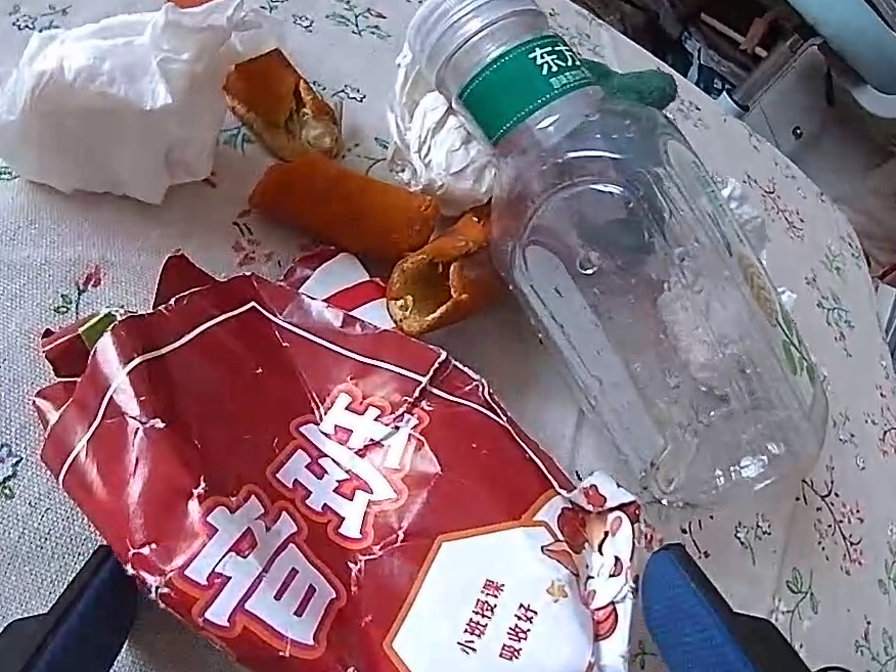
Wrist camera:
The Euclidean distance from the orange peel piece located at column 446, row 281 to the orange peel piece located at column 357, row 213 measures 31 mm.
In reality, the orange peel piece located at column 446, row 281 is 21 mm wide.
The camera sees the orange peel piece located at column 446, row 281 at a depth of 156 mm.
